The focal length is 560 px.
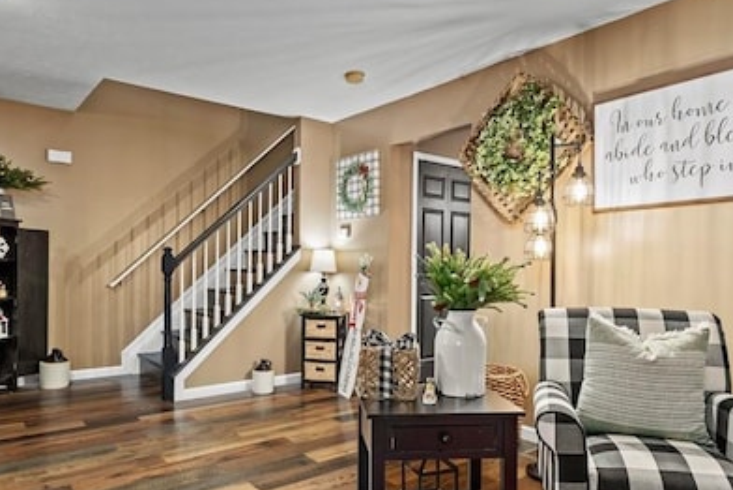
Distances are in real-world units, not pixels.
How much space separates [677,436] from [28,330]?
4853mm

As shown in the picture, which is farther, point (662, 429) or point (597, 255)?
point (597, 255)

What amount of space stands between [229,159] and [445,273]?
4455mm

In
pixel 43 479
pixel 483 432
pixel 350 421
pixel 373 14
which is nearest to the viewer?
pixel 483 432

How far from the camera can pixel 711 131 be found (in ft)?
9.27

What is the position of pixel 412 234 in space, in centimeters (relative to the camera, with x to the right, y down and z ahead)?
(39, -8, 487)

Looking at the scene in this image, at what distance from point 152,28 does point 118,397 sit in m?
2.80

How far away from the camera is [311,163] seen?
534cm

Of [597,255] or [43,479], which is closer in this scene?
[43,479]

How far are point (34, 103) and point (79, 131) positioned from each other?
0.43 meters

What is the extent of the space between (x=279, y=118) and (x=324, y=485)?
430cm

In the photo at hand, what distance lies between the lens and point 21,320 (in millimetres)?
4613

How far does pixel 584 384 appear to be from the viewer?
2.27 metres

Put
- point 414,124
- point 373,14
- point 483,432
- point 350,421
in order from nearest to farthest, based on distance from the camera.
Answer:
1. point 483,432
2. point 373,14
3. point 350,421
4. point 414,124

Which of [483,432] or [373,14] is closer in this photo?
[483,432]

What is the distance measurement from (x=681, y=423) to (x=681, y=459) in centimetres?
26

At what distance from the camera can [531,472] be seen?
291cm

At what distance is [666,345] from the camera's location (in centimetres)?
218

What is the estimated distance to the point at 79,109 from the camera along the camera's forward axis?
5.18m

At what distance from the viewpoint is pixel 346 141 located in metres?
5.32

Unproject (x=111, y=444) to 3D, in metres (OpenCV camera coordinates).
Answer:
(-1.54, 1.20, 3.21)

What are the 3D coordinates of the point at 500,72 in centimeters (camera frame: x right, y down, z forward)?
(90, -116, 390)

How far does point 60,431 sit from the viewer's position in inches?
135
